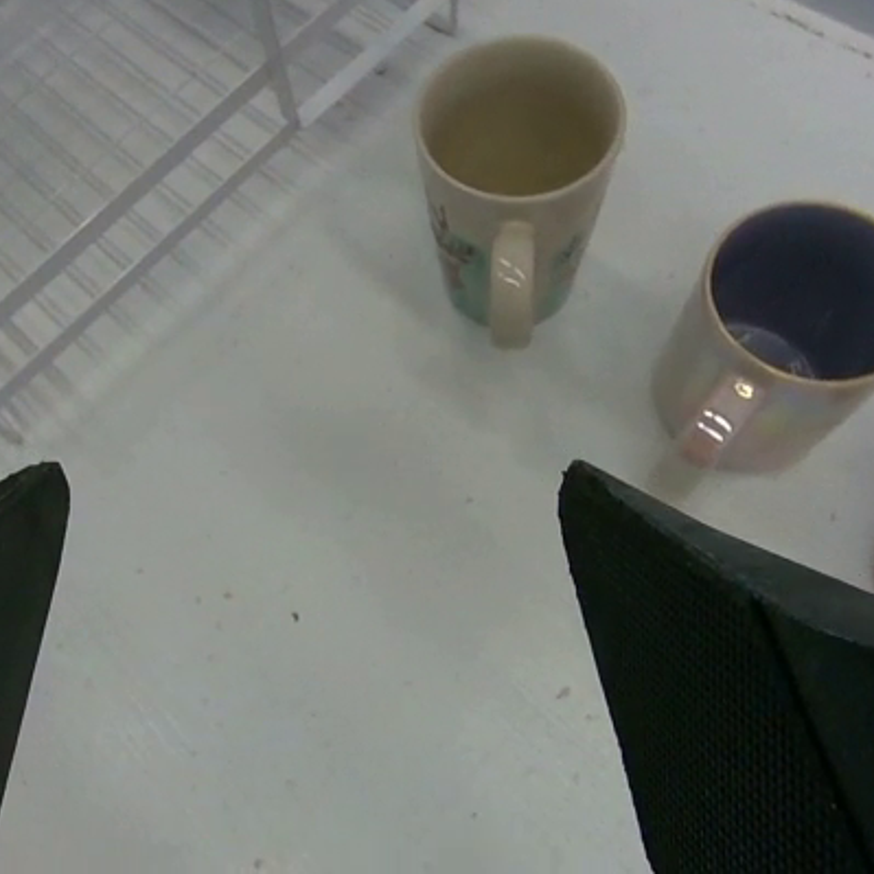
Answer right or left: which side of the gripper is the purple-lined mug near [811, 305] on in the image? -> right
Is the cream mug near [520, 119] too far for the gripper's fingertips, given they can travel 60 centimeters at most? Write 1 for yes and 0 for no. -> 0
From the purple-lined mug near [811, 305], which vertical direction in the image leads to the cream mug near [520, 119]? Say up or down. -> up
